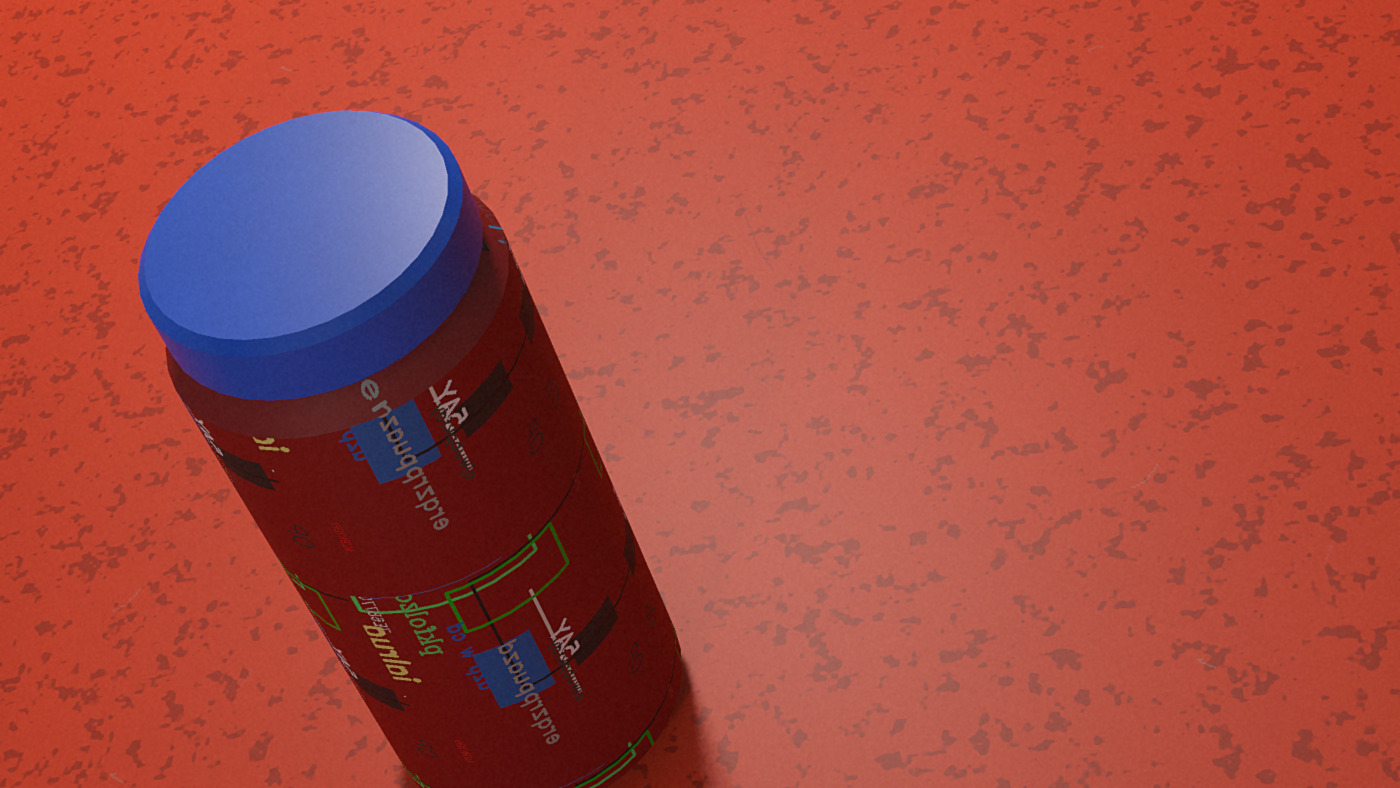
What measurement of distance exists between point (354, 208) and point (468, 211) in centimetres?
1.9

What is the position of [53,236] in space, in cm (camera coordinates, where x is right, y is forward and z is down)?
(-17.7, 67.9, -4.3)

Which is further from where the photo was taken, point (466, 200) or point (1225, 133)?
point (1225, 133)

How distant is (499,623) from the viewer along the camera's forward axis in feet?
1.51

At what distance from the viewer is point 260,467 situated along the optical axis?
16.86 inches

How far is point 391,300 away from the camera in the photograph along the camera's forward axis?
1.336 feet

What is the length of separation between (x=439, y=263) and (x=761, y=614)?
0.487 ft

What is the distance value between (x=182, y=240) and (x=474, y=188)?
224 mm

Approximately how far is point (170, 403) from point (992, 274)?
208 mm

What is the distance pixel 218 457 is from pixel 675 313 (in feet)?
0.59

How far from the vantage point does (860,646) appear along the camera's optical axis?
51.9 centimetres

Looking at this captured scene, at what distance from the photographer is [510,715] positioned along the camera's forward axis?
479mm

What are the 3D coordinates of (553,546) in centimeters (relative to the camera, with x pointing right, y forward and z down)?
(-2.7, 45.9, 2.8)

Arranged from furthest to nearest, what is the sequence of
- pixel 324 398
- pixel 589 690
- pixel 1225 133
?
1. pixel 1225 133
2. pixel 589 690
3. pixel 324 398

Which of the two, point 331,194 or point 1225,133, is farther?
point 1225,133

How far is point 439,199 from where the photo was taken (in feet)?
1.37

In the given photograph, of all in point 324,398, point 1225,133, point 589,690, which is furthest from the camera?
point 1225,133

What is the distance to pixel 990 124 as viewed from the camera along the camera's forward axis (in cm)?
61.5

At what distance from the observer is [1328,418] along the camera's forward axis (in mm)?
528

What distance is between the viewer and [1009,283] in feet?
1.90

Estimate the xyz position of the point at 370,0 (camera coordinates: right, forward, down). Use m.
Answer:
(-0.095, 0.715, -0.114)

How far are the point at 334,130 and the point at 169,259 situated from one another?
38mm
